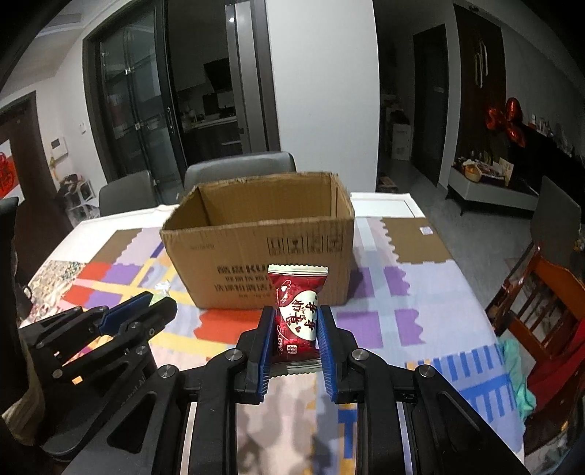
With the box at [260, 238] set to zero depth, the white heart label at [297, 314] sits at -13.0 centimetres.
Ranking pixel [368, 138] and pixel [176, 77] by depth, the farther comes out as pixel [176, 77].
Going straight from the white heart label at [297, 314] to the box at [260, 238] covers 14.4 centimetres.
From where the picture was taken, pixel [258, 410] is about 21.6 centimetres away.
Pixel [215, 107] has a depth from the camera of 298.6 centimetres.
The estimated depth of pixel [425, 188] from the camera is 227.9 centimetres.
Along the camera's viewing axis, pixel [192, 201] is 33.3 centimetres out.
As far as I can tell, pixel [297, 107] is 109.6 centimetres from the camera.
